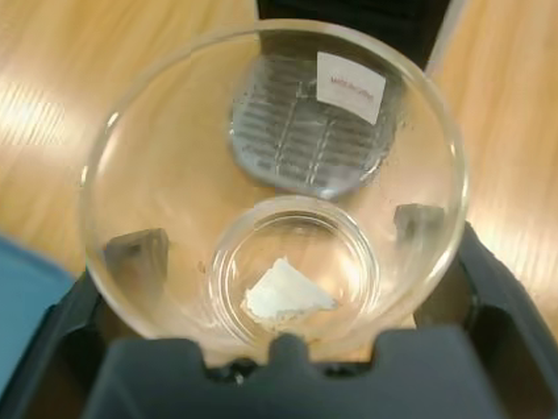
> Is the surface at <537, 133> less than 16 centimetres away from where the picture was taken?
no
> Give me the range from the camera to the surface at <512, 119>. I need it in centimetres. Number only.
22.7
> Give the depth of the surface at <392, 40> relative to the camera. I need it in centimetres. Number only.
19.5
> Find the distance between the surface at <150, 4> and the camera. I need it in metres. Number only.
0.283
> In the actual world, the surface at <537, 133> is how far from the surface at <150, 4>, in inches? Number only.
10.1
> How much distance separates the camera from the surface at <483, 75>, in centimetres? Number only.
24.0
